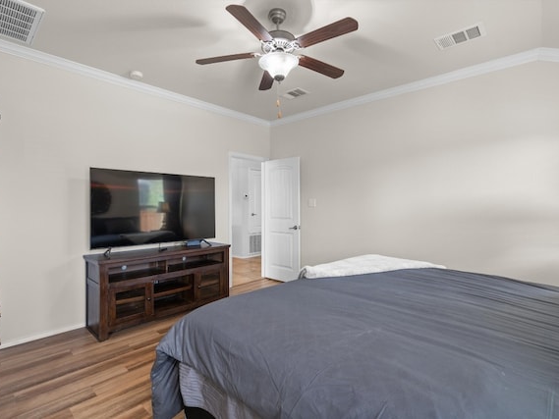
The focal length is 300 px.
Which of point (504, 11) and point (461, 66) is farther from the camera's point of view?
point (461, 66)

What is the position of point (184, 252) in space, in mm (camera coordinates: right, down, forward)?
(-1076, 488, 3388)

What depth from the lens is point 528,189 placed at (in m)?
2.79

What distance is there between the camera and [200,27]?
2402 millimetres

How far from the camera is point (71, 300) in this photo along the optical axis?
10.0 feet

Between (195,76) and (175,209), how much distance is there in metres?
1.54

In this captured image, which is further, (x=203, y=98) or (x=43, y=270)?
(x=203, y=98)

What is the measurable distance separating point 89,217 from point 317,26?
2.82 metres

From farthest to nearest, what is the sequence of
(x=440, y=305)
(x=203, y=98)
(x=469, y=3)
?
(x=203, y=98) → (x=469, y=3) → (x=440, y=305)

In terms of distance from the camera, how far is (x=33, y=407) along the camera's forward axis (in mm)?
1883

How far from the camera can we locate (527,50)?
2.71 m

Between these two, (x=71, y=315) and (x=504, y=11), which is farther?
(x=71, y=315)

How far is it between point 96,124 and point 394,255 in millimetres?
3703

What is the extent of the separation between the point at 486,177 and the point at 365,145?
1.45 meters

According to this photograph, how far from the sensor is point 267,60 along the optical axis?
208cm

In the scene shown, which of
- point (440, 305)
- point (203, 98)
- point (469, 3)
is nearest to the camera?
point (440, 305)

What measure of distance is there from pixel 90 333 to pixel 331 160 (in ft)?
11.6

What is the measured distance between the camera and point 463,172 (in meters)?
3.16

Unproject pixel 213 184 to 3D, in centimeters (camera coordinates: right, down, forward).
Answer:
(-88, -33, 403)

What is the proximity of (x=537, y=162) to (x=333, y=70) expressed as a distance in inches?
84.3

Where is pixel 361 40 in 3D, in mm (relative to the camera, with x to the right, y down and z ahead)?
(702, -1453, 2546)

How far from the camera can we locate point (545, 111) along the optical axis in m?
2.71

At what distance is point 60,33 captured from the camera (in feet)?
8.20
